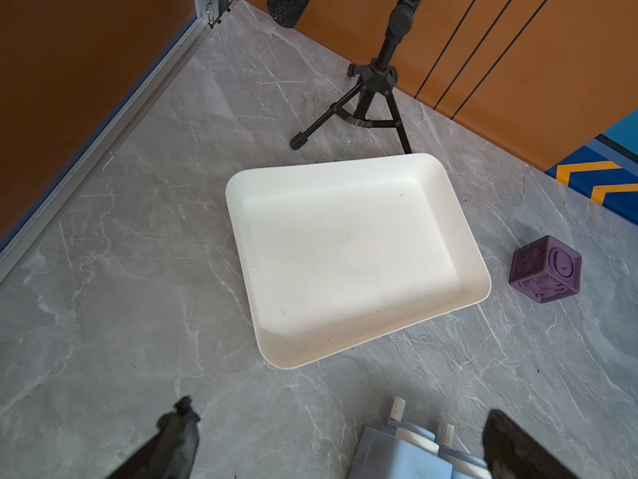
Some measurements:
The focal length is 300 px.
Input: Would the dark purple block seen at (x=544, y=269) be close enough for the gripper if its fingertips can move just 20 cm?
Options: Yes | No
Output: No
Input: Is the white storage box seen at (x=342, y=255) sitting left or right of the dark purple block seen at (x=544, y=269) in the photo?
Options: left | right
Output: left
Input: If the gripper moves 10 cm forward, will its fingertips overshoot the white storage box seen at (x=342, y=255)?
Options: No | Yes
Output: No
